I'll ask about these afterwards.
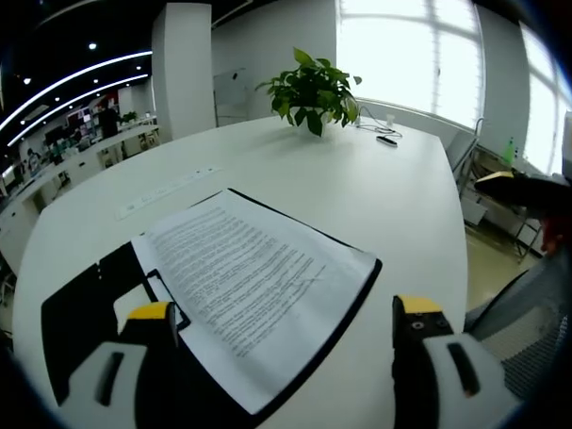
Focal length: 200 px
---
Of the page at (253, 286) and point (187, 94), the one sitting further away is point (187, 94).
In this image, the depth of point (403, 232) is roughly 0.281 metres.
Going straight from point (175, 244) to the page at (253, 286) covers 0.134 metres.
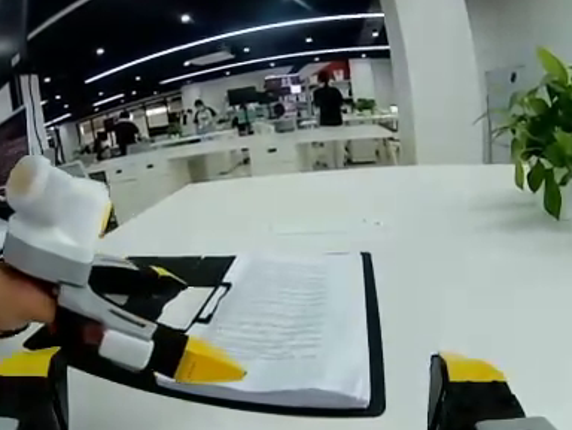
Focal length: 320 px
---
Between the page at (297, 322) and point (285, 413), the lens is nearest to point (285, 413).
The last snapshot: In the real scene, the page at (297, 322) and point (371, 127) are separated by 2.897 metres, point to point.
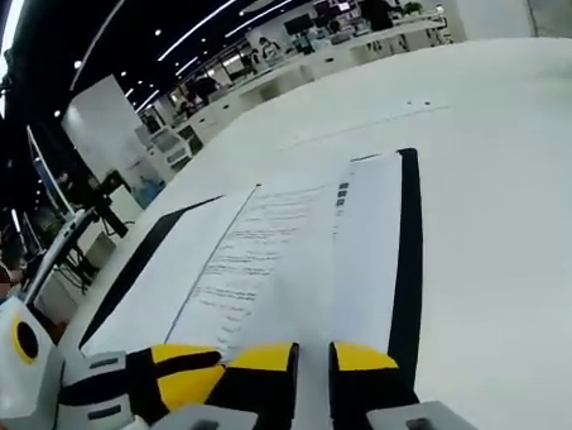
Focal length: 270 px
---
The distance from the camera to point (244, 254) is 0.237 metres.
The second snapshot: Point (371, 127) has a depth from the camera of 2.946 metres.
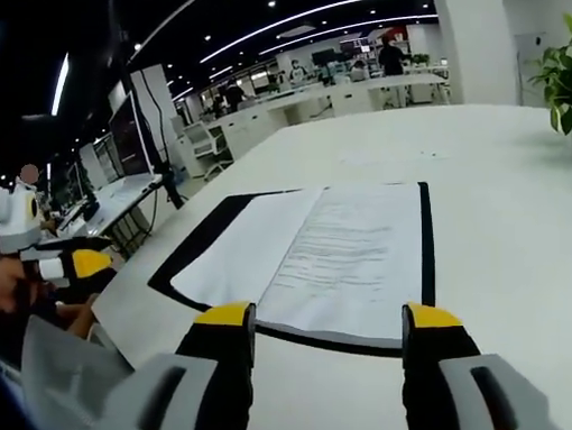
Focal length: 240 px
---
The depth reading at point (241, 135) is 2.784 metres.
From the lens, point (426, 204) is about 0.325 metres away.
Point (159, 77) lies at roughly 3.927 metres from the camera.
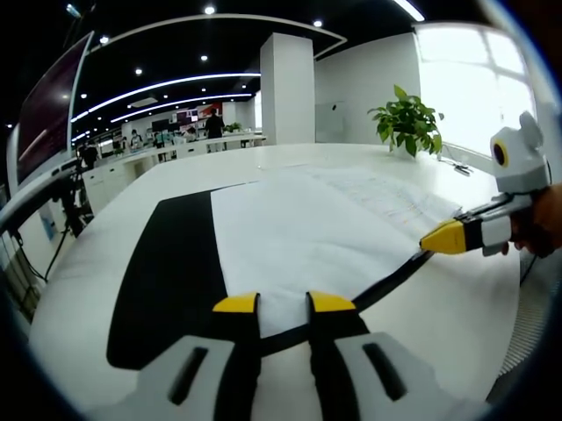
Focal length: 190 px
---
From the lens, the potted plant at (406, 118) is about 0.637 metres away.
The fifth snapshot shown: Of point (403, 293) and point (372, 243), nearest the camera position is point (403, 293).
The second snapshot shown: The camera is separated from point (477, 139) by 2.520 metres.
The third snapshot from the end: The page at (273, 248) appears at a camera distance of 0.223 metres.
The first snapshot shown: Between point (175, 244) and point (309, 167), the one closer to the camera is point (175, 244).
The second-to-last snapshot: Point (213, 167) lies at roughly 3.383 metres from the camera.
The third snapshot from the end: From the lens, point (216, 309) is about 0.200 metres away.
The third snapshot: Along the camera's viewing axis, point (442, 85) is 0.359 metres out.
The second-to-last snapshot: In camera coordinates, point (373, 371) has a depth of 0.169 metres.
